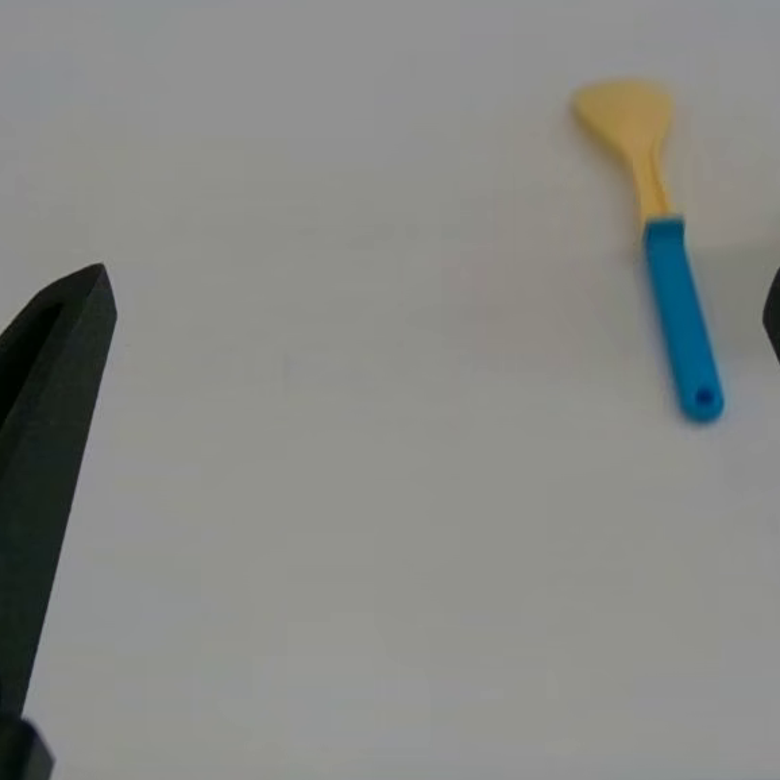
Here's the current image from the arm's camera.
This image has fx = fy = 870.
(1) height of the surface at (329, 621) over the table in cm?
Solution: 0.0 cm
